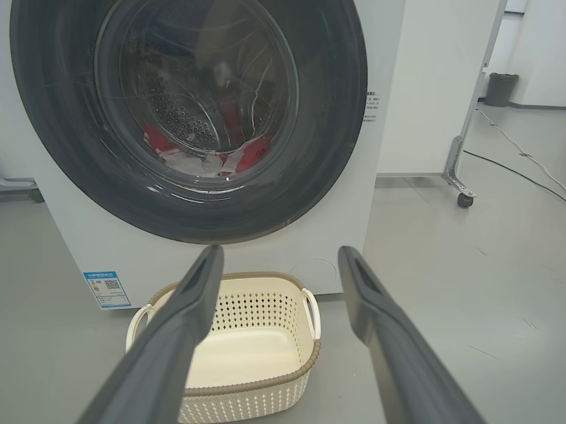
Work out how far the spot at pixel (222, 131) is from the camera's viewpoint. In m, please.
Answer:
about 0.488 m
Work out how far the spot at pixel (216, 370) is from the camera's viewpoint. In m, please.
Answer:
about 0.502 m
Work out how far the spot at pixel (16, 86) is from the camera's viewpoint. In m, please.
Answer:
about 0.359 m
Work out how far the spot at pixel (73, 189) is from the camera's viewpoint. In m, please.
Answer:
about 0.442 m
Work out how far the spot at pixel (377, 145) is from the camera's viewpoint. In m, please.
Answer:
about 0.446 m
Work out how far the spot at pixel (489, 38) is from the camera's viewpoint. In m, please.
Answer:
about 0.850 m
